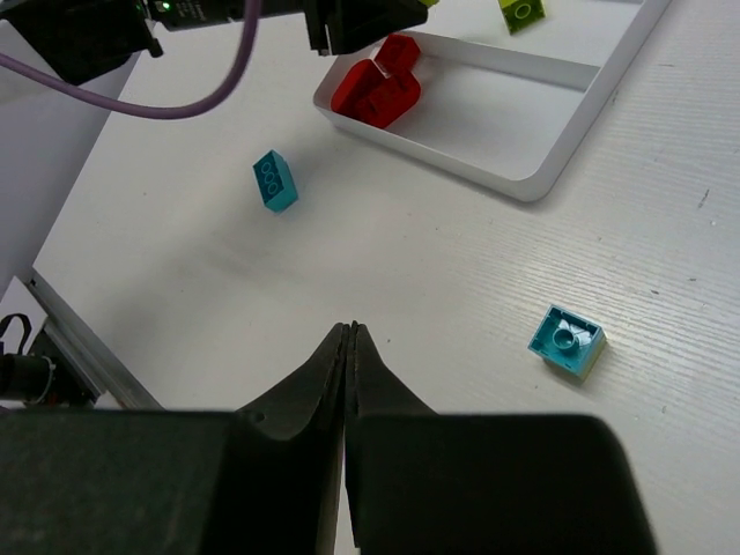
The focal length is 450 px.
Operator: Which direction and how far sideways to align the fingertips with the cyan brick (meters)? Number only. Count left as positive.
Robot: 0.098
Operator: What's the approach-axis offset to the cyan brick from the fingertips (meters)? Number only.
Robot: 0.311
